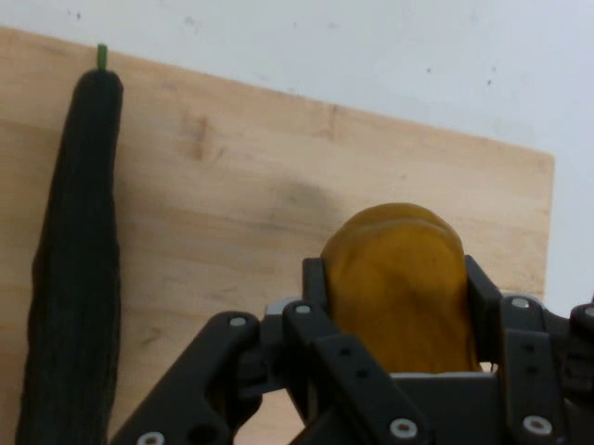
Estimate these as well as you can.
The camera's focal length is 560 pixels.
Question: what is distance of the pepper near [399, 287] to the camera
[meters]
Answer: 0.168m

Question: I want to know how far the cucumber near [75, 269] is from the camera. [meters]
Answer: 0.230m

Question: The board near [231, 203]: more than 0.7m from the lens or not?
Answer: No

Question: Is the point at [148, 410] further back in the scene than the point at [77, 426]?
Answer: No

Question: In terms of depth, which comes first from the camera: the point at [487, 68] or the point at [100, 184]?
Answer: The point at [100, 184]

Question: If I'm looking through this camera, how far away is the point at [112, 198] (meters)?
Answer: 0.247m

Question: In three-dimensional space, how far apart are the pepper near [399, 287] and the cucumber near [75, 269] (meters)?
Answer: 0.136m

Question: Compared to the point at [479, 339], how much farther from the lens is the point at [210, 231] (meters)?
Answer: 0.107m

